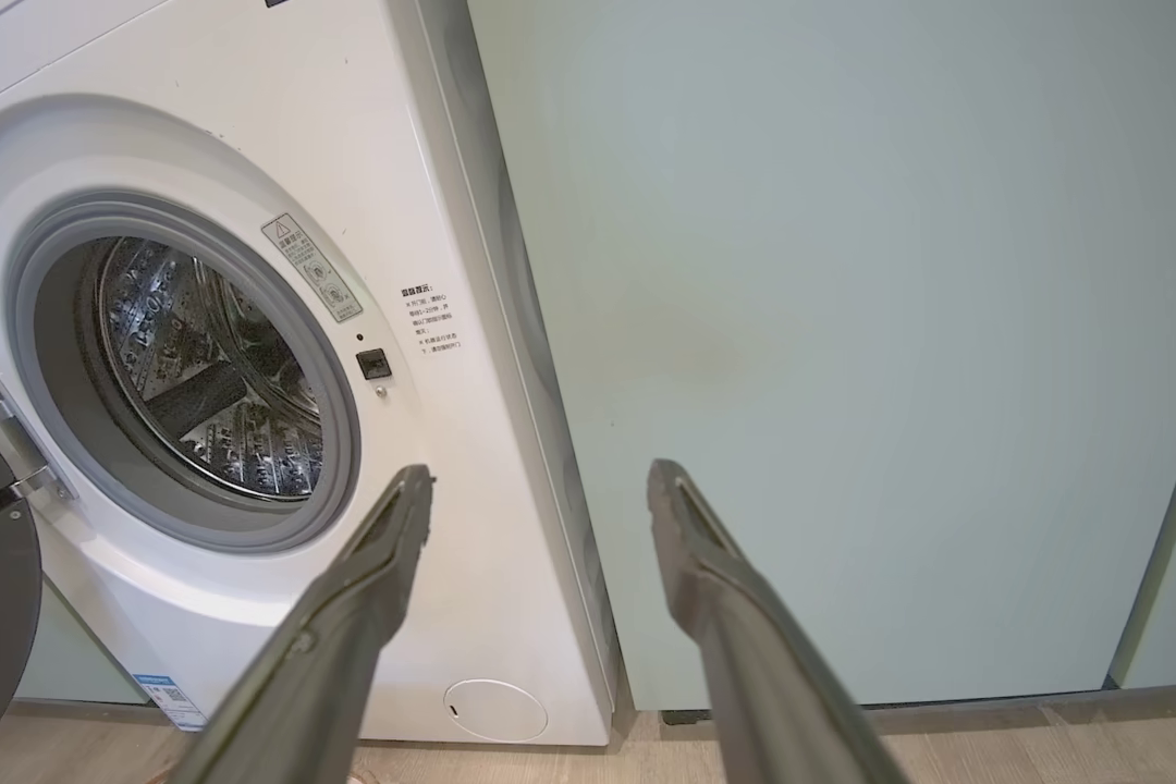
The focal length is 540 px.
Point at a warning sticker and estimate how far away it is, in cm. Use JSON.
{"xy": [281, 230], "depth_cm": 36.8}
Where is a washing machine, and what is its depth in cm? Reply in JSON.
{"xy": [296, 328], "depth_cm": 39.9}
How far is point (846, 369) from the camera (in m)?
0.34
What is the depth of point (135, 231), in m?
0.39
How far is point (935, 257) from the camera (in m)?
0.31
